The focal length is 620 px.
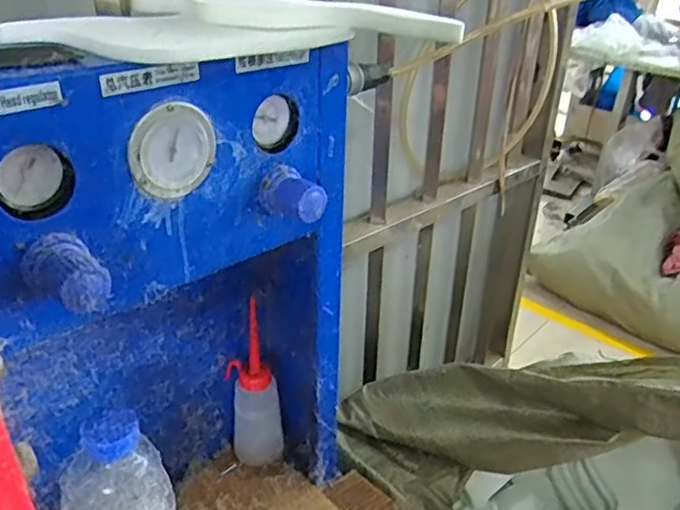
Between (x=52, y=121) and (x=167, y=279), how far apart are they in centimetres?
12.8

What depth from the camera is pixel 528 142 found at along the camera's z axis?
3.126 feet

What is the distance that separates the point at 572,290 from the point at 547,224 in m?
0.591

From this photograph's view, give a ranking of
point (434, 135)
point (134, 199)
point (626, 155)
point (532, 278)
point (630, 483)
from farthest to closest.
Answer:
point (626, 155), point (532, 278), point (630, 483), point (434, 135), point (134, 199)

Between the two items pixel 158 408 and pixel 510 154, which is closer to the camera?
pixel 158 408

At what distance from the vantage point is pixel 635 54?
2431 mm

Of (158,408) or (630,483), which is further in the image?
(630,483)

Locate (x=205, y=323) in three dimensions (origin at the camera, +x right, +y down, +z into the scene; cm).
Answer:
(-12.9, 6.6, 59.6)

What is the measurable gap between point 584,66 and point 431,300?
6.232 ft

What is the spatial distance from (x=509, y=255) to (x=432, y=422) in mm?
434

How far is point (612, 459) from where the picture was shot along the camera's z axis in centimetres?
92.9

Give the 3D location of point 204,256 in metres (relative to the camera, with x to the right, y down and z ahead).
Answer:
(-0.093, 0.001, 0.425)

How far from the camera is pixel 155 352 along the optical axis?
56.2 cm

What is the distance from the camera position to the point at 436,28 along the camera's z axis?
40.3 cm

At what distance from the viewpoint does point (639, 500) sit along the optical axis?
93.2cm

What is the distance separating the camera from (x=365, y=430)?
73.1 cm

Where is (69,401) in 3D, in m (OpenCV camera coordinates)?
(-0.226, 0.122, 0.516)

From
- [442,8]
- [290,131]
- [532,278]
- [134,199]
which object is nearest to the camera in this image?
[134,199]

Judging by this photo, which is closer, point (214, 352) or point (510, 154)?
point (214, 352)

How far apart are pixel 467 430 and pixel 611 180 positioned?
2149 millimetres

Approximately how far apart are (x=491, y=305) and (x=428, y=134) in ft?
1.397

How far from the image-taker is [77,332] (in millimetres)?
499

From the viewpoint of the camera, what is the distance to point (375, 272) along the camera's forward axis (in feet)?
2.610
